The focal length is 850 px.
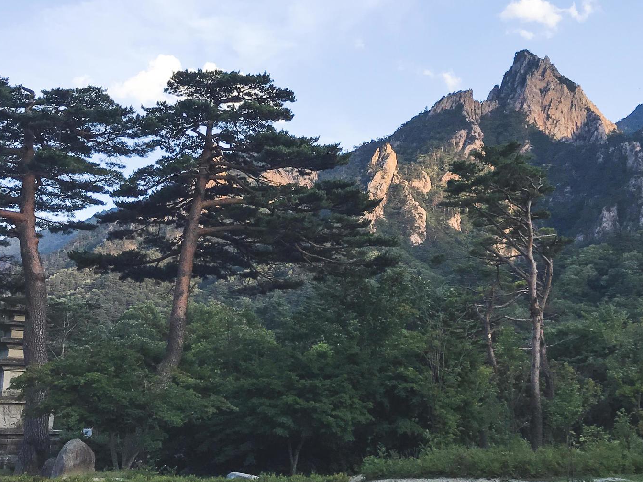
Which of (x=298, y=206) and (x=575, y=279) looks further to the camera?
(x=575, y=279)

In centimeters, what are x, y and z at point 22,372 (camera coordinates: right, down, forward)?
(-901, 395, 2634)

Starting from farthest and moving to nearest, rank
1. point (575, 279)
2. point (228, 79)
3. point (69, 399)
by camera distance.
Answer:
point (575, 279), point (228, 79), point (69, 399)

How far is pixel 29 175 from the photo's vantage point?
27259 mm

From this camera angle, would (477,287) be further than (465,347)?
Yes

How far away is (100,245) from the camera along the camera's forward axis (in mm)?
76678

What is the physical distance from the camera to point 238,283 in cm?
6154

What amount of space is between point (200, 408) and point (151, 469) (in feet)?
6.46

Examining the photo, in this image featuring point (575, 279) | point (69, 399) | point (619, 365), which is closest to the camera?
point (69, 399)

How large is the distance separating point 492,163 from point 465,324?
5.14 meters

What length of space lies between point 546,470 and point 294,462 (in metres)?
8.60

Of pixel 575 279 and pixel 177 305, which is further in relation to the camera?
pixel 575 279

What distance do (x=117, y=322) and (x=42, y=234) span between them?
23.7 meters

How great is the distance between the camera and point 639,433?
27.5 meters

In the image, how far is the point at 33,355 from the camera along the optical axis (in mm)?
26185

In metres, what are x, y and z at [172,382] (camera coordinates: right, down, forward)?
(-4.12, 3.91, 24.10)

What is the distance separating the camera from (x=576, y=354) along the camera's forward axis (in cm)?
3546

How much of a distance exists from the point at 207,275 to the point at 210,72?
289 inches

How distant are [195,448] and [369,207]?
959cm

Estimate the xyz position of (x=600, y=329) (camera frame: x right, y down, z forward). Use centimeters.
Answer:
(1133, 360, 3431)

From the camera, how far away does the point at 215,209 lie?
94.3 ft

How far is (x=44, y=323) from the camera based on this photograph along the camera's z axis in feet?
89.1

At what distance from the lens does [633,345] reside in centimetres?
3220
